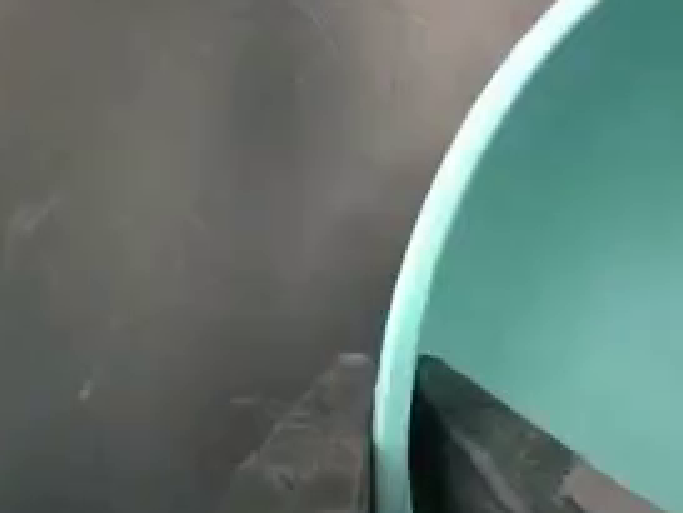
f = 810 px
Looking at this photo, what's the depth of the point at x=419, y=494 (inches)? ~3.4 inches
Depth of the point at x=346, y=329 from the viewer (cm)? ~14.5 centimetres
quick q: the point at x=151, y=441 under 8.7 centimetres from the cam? no
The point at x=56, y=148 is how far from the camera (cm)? ~14.5 centimetres
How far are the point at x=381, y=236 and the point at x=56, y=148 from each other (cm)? ~6.1 centimetres
